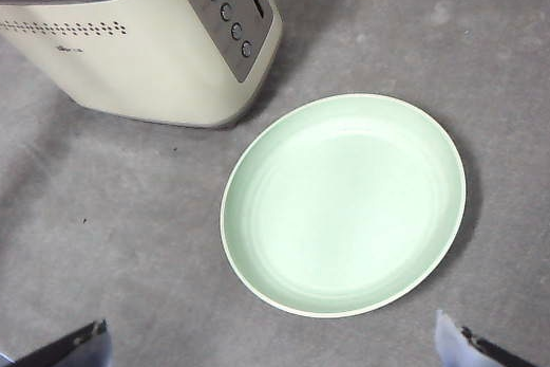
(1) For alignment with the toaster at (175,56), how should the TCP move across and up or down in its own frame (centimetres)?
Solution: To line the gripper up with the toaster at (175,56) in its own frame, it should move 8.2 centimetres left and 7.1 centimetres up.
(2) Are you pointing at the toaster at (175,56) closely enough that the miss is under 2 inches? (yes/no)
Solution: No.
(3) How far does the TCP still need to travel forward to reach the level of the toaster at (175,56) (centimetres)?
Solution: Along the gripper's pointing direction, the toaster at (175,56) lies ahead of the fingertips by 29.5 centimetres.
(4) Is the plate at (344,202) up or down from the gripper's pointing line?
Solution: In the tool frame, the vertical direction toward the plate at (344,202) is down.
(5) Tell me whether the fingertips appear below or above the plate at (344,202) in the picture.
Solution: The fingertips appear below the plate at (344,202) in the picture.
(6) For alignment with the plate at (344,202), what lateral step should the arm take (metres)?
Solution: To be in line with the plate at (344,202), the fingertips should slide 0.056 metres right.
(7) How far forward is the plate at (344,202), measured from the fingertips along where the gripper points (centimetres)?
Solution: To be level with the plate at (344,202), the gripper must still advance 26.4 centimetres.
